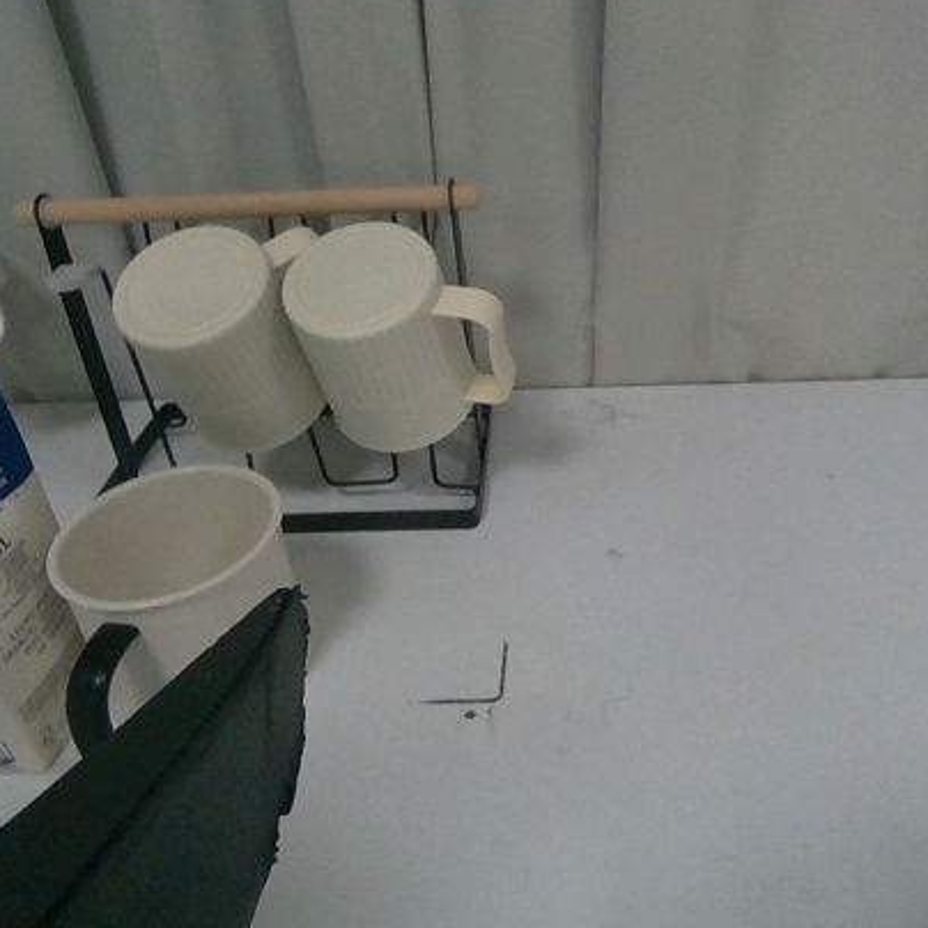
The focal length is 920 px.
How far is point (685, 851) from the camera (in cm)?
35.5
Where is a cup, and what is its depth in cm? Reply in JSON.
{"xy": [180, 561], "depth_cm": 44.1}
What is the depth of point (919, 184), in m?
0.55
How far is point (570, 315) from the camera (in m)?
0.61
